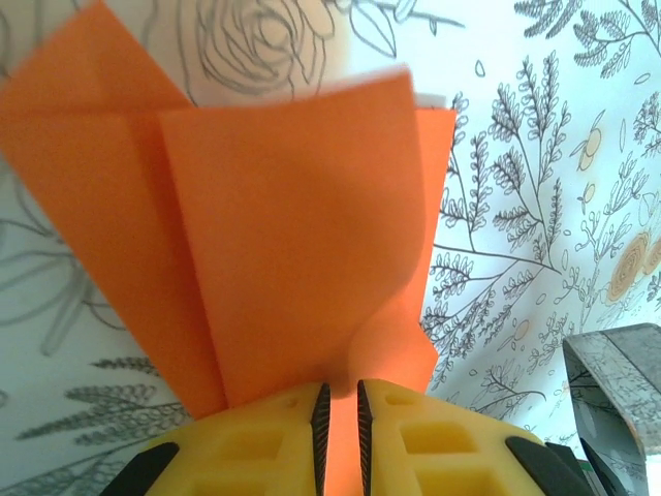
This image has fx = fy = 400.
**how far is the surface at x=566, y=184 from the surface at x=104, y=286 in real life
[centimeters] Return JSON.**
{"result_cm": 13.3}

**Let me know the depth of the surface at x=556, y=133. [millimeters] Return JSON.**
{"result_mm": 114}

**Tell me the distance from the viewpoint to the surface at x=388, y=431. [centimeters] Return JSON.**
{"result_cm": 6.7}

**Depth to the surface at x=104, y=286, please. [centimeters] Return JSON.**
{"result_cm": 5.6}

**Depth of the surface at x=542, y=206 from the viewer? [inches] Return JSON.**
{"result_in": 4.9}

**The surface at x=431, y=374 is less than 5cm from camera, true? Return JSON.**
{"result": false}

